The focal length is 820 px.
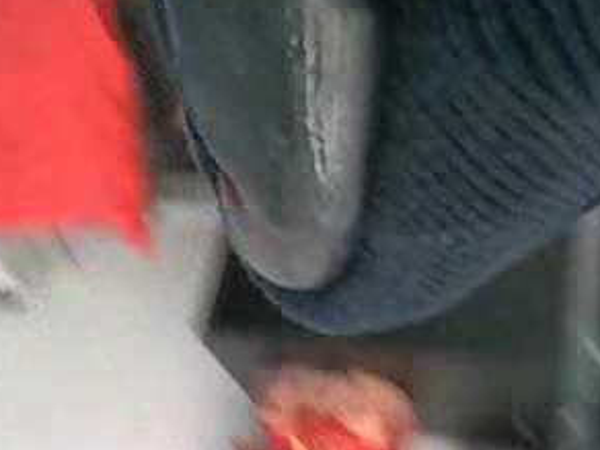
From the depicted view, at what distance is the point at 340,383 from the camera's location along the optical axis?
1.150 m

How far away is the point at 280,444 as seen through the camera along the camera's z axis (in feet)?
3.738

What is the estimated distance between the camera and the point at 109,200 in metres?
0.854

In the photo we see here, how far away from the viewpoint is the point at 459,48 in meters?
0.084

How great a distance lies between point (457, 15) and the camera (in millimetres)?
82

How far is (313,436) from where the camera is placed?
3.704 feet

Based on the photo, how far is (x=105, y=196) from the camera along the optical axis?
85.4cm

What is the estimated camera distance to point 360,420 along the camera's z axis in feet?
3.665
